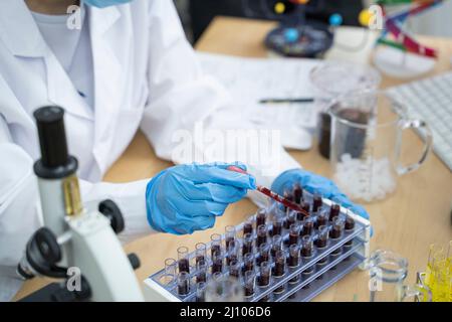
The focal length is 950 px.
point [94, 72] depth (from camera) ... 1.6 m
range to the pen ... 1.8 m
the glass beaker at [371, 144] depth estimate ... 1.6 m
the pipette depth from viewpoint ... 1.4 m
